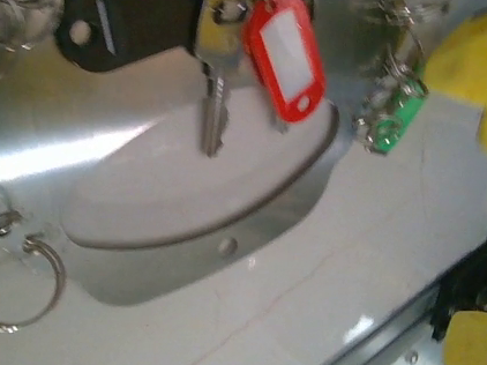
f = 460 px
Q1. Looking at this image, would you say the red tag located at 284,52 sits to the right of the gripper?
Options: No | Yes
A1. Yes

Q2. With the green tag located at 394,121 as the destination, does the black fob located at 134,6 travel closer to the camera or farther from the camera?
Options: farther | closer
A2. farther

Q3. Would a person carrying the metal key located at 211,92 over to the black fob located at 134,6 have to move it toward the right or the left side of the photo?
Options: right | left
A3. left

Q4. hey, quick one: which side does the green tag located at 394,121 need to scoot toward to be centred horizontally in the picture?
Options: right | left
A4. left

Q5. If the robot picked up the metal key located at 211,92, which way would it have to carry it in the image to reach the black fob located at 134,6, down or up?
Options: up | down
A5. up

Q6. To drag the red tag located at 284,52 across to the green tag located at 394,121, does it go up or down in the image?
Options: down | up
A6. down

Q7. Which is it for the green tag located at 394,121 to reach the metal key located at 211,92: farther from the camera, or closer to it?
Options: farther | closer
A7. closer

